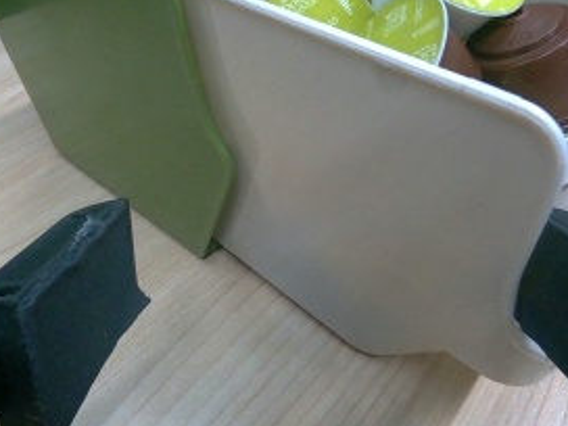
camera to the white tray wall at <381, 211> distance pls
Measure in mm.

~96 mm.

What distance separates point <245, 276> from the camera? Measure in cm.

~18.6 cm.

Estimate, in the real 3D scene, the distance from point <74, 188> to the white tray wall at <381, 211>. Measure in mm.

~183 mm.

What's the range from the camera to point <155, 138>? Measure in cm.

~15.3 cm.

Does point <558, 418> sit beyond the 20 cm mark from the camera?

No.

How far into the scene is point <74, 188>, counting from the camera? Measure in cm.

~22.7 cm.

